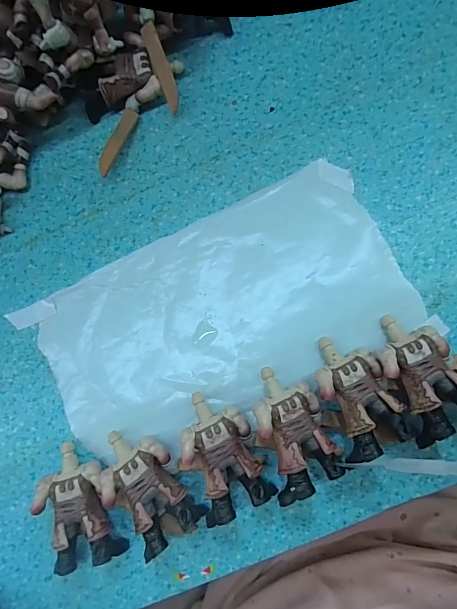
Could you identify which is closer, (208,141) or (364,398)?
(364,398)

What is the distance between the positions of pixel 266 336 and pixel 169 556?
12.7cm

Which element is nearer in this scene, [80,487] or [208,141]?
[80,487]

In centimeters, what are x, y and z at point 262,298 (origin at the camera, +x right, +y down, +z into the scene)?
(1.9, -0.3, 20.7)

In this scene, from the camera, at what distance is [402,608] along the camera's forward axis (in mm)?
254

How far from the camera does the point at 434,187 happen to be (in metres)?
0.205

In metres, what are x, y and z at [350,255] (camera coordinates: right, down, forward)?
(0.067, -0.027, 0.205)

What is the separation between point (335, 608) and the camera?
254mm

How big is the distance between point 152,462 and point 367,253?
0.158 m

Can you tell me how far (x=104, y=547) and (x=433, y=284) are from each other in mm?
218

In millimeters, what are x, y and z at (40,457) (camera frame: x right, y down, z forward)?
(-106, 86, 211)

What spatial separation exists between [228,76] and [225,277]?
0.122 metres

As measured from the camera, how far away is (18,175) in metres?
0.226

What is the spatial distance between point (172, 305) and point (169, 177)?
2.98 inches

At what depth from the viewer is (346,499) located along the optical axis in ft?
0.638

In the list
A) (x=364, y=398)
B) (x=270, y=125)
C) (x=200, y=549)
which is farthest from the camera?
(x=270, y=125)

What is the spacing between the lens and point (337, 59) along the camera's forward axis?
0.716 feet

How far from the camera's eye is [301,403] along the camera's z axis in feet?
0.603

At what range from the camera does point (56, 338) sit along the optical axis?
0.719 ft

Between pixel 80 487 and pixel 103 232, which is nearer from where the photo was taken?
pixel 80 487

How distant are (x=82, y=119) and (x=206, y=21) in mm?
94

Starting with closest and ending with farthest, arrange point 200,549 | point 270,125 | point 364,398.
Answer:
1. point 364,398
2. point 200,549
3. point 270,125

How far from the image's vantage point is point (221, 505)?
18.0cm
